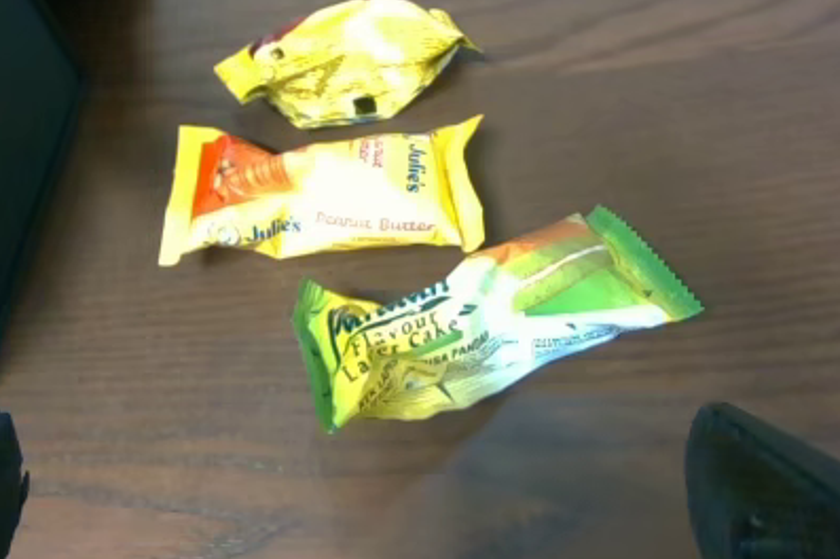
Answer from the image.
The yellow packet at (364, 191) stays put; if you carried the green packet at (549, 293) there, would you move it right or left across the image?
left

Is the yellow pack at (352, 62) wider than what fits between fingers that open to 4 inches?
no

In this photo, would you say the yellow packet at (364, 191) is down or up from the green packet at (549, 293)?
up

